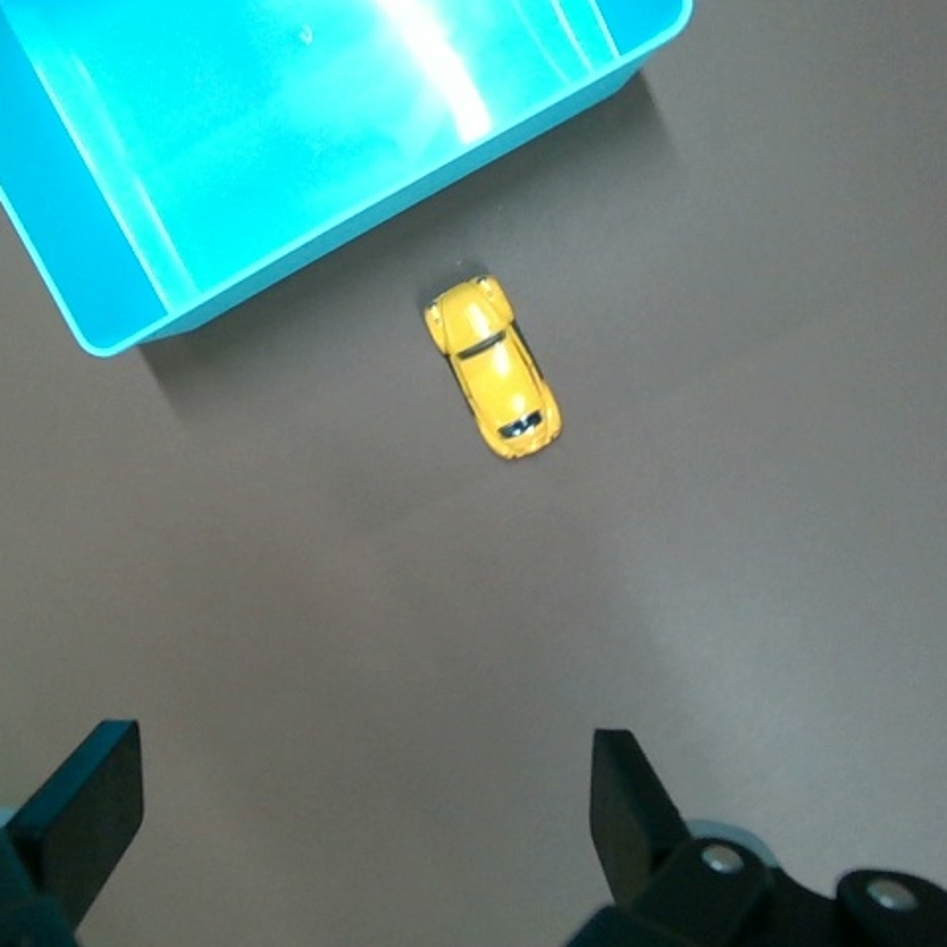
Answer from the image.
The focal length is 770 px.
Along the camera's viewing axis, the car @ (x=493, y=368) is 42.5 centimetres out.
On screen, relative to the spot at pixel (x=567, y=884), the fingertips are higher.
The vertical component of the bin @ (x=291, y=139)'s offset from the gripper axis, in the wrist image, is 23.5 centimetres up.
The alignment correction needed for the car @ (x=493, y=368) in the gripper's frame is 5.3 centimetres right and 10.1 centimetres up.
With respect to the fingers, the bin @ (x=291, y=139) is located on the left.
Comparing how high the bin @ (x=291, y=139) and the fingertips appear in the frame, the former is higher.
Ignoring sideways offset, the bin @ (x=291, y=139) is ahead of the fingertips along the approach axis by 30.1 centimetres.
